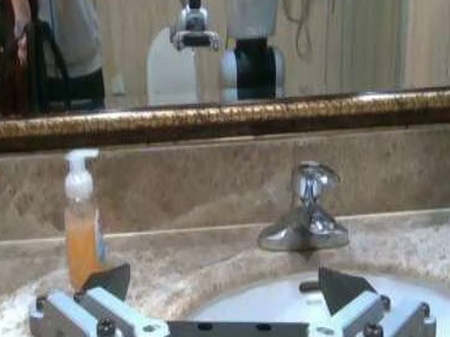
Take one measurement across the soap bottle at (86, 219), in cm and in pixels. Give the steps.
Physical span ≈ 4.5 cm
Edge pixels: (65, 221), (98, 219)
Span in pixels = √((98 - 65)² + (221 - 219)²) = 33 px
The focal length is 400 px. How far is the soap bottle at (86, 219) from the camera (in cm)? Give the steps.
Depth = focal length × physical span / span in pixels = 400 × 4.5 / 33 = 54.5 cm
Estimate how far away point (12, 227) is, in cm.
66.9
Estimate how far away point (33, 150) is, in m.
0.64
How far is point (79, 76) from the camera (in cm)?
157.0
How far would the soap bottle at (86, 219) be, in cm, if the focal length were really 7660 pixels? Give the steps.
Depth = focal length × physical span / span in pixels = 7660 × 4.5 / 33 = 1044.5 cm
